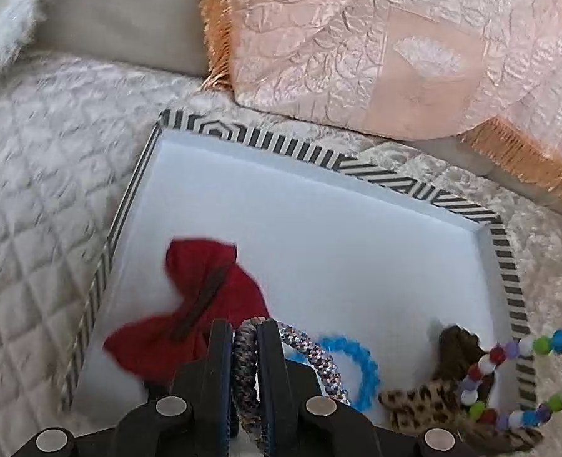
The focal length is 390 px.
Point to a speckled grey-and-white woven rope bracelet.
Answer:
(310, 353)

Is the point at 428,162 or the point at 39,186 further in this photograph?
the point at 428,162

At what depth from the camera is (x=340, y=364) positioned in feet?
0.797

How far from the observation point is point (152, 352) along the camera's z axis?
0.189 meters

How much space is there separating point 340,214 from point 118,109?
220 mm

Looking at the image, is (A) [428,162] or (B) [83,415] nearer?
(B) [83,415]

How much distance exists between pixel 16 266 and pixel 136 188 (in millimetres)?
100

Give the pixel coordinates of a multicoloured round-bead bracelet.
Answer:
(517, 384)

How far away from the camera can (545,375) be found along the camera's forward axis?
0.987 feet

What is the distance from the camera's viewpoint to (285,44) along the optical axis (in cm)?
31.8

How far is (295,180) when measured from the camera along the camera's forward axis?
0.320 meters

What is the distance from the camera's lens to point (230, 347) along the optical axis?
0.335 ft

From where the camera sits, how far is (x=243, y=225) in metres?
0.280

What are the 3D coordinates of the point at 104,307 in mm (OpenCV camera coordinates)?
(-105, 47, 210)

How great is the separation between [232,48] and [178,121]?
11.3 centimetres

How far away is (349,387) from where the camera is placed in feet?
0.773

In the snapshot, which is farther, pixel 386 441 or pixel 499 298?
pixel 499 298

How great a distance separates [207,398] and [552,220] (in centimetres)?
57.1

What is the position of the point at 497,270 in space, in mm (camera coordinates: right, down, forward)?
(209, 38, 326)
